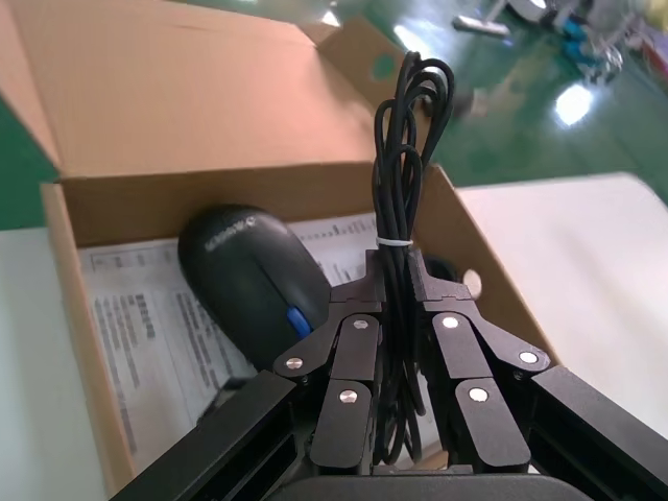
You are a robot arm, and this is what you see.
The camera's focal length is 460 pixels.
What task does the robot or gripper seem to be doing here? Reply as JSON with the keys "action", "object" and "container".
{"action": "moving into or out of a box", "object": "bundled black cable", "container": "open cardboard box"}

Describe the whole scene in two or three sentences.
A black two-fingered gripper holds a coiled black cable, fastened with a white tie, above an open cardboard box. Inside the box are a dark mouse with a blue part and a sheet of printed paper. The box sits on a white table, and a shiny green floor with some blurry items can be seen behind it.

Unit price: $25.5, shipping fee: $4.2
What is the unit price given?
$25.5

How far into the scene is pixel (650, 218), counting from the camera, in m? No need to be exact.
0.6 meters

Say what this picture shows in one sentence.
A black gripper holds a bundled black cable over an open cardboard box that has a black computer mouse inside.

